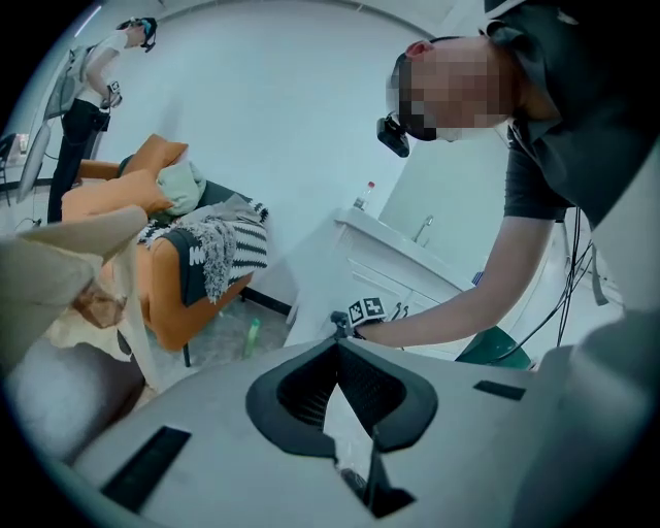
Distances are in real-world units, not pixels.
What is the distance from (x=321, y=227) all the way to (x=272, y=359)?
87.4 centimetres

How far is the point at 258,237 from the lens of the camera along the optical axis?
2.213 feet

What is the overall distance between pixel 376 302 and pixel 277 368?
1.231 feet

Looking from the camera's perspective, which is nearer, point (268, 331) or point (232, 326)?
point (232, 326)

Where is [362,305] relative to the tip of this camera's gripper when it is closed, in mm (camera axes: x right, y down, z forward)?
(71, 55, 290)

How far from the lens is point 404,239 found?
44.3 centimetres

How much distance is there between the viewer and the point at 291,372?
0.064 meters

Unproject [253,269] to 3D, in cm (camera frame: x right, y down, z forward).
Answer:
(-37.0, 2.2, 68.0)

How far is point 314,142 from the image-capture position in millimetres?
751

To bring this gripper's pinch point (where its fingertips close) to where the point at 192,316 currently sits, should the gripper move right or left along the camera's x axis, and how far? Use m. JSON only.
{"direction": "left", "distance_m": 0.475}

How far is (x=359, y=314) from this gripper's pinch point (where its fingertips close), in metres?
0.304

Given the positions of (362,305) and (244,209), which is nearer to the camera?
(362,305)

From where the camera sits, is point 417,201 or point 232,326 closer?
point 232,326

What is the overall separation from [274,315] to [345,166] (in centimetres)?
105.5

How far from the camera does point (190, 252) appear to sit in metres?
0.302

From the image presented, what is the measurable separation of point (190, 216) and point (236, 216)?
263 mm

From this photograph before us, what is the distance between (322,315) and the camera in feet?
1.766

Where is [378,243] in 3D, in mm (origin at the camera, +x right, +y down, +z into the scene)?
(146, -66, 475)

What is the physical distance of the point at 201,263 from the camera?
34.7 cm

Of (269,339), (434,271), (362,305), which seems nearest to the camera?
(362,305)

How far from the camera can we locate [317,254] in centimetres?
95.5

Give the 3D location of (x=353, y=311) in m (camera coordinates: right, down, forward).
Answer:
(0.057, 0.130, 0.417)

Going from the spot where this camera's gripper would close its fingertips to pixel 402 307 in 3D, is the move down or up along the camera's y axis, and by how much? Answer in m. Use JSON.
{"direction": "down", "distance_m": 0.113}

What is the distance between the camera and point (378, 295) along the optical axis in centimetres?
53.5

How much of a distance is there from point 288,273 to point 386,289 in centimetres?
65.4

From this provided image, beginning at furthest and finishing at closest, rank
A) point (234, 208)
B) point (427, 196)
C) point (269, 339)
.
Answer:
point (427, 196)
point (269, 339)
point (234, 208)

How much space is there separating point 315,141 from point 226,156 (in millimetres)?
541
